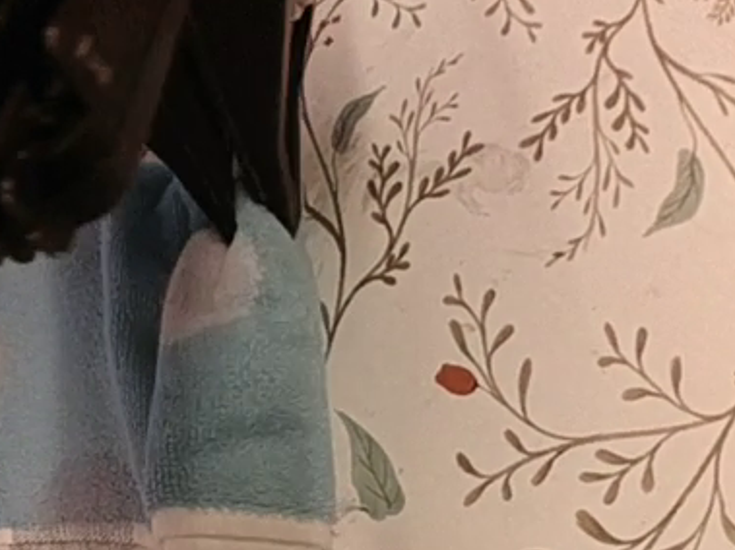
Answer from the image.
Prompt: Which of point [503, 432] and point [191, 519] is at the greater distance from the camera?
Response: Point [503, 432]

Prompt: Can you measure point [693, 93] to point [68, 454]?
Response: 21.8 cm

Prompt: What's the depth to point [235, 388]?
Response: 14.8 cm

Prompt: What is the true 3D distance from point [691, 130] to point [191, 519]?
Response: 16.2 cm

